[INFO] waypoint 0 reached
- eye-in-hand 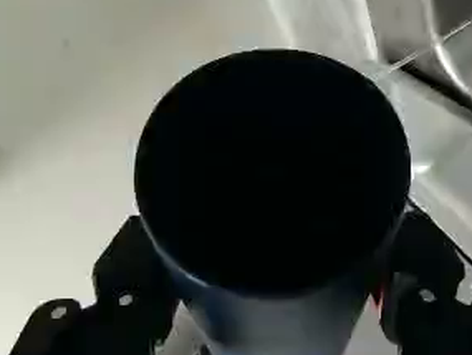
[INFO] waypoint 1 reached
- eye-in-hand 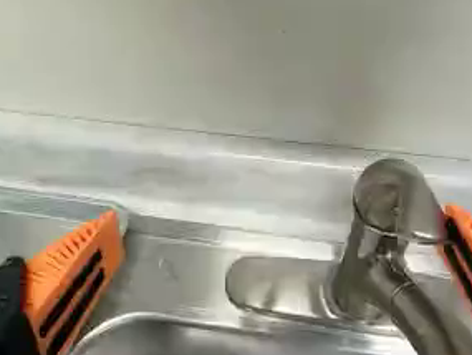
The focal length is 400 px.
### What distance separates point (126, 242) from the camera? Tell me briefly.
Looks like 45.7 centimeters.

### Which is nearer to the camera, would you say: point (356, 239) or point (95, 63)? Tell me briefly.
Closer: point (356, 239)

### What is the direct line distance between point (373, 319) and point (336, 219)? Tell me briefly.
Just about 10.5 centimeters.

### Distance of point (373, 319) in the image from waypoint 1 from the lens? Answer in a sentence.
The camera is 36.6 centimeters from point (373, 319) in the image from waypoint 1.

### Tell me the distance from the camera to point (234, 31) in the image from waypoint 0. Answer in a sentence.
Its depth is about 43.8 centimeters.

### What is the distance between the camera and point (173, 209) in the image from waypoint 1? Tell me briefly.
Depth: 47.4 centimeters.

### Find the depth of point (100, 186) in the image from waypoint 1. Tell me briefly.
Approximately 47.8 centimeters.

